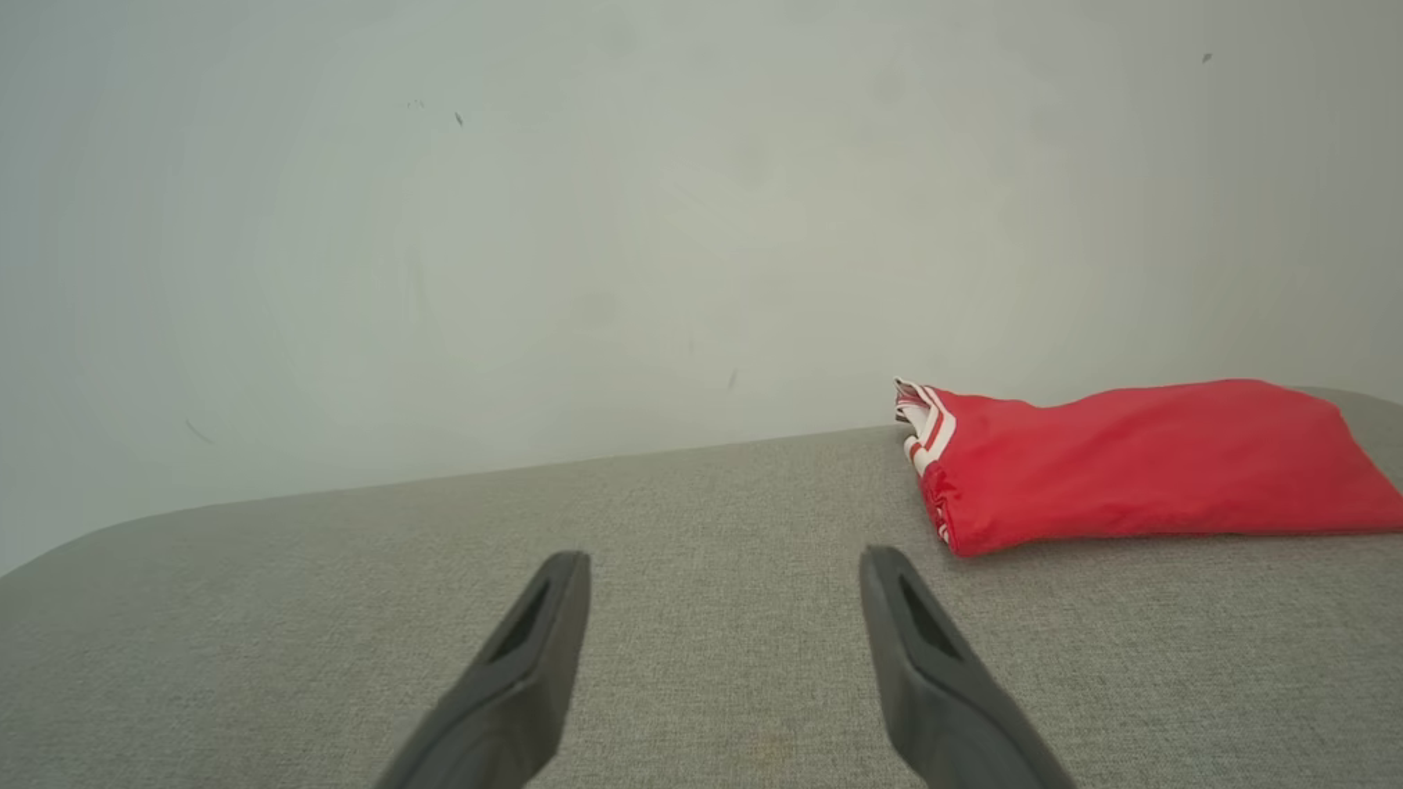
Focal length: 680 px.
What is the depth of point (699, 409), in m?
0.613
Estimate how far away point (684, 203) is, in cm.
53.4
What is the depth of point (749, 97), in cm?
49.7
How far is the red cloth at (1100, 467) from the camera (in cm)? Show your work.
True span ≈ 20.3 cm
Edges: (917, 467), (1375, 467)
Span in pixels = 1375 - 917 = 458 px
Depth = focal length * true span / span in pixels = 680 * 20.3 / 458 = 30.1 cm
